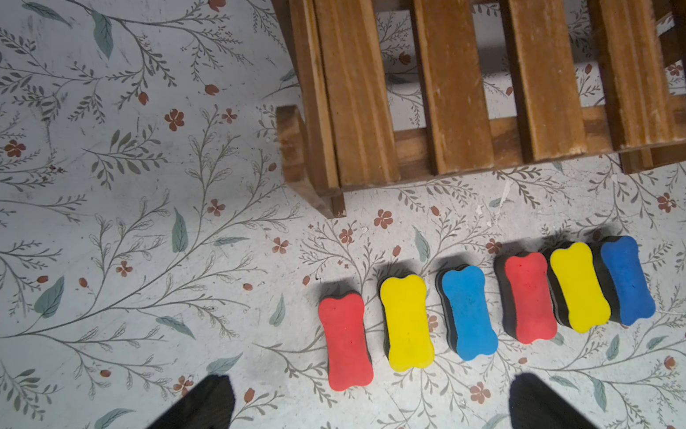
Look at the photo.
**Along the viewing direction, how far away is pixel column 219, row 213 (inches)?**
10.3in

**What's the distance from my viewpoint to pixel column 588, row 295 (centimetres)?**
23.3cm

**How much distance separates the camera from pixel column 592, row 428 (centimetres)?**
6.5cm

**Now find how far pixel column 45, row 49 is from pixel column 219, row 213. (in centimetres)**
19.3cm

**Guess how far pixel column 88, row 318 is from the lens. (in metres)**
0.255m

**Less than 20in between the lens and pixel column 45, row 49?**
Yes

